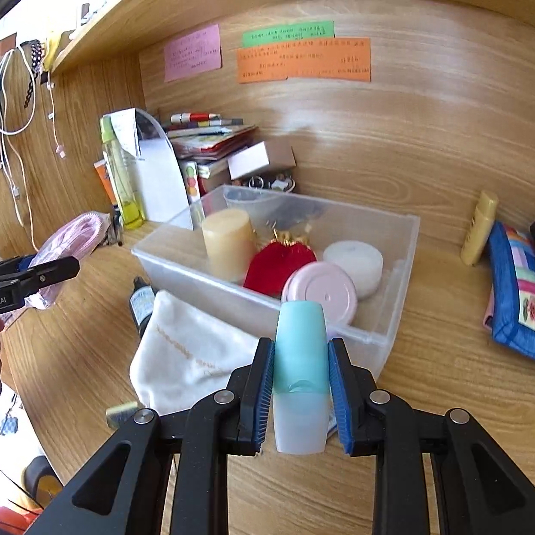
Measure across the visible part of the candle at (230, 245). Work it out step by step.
True size ≈ 5.3 cm
Edge pixels: (206, 250), (255, 241)
Size in pixels = √((255 − 206)² + (250 − 241)²) = 50 px
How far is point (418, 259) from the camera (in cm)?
32.1
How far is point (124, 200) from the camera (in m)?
0.380
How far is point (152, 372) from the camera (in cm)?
16.3
